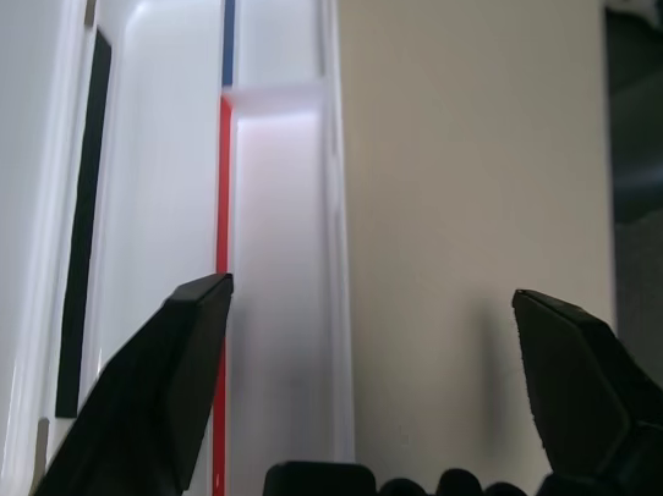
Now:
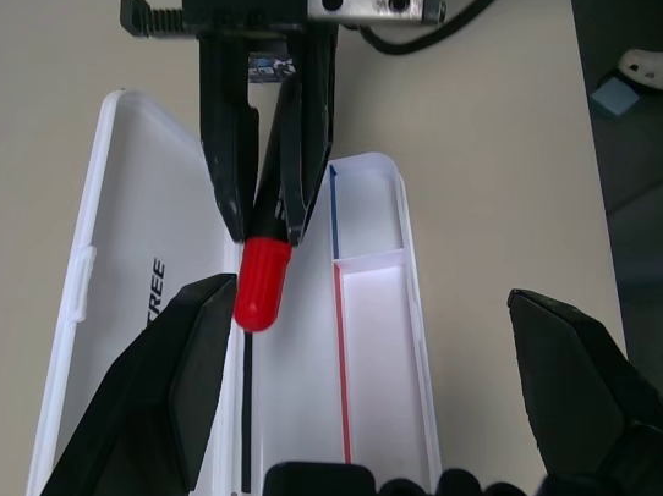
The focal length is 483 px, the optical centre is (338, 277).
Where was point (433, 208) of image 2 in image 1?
[373, 36]
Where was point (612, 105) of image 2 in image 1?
hidden
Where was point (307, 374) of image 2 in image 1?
[172, 255]
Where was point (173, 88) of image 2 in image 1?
out of view
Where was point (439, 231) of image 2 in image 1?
[378, 68]
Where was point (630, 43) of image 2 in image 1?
out of view
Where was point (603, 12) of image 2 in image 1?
out of view
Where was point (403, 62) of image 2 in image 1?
out of view
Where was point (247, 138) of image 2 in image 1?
out of view
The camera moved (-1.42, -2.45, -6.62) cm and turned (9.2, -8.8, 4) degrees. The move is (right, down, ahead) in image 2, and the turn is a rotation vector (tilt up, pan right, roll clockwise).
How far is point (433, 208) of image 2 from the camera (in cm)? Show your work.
Same point in image 1: (373, 36)
Lens distortion: small
Corrected for the turn = (373, 36) rotated by (-9.2, 8.8, -4) degrees = (431, 119)
Parallax in y = 119 - 208 = -89 px
Pixels from centre = 119 - 277 = -158 px
Depth = (focal length * move down - pixels from centre * move ahead) / parallax = (483 * (-2.45) - (-158) * (-6.62)) / (-89) = (-1183.35 - 1045.96) / (-89) = -2229.31 / (-89) = 25.0 cm
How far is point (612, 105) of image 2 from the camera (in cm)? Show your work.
Same point in image 1: hidden, so can't triangulate
Depth by eye ~ 104.8 cm
